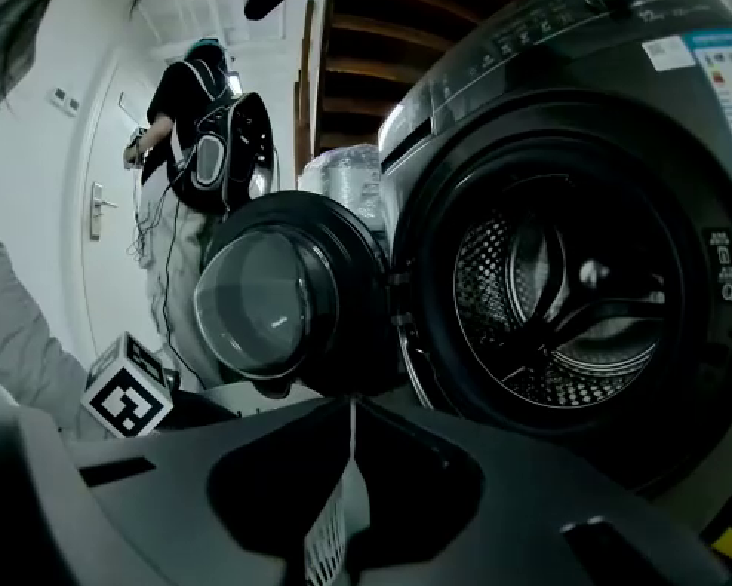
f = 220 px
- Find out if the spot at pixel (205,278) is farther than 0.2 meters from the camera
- yes
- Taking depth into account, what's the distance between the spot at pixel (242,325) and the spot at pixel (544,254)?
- approximately 0.744 meters
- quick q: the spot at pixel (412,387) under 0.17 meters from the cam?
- no
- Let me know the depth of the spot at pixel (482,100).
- approximately 0.200 meters
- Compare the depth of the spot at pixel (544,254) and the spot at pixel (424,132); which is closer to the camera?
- the spot at pixel (424,132)
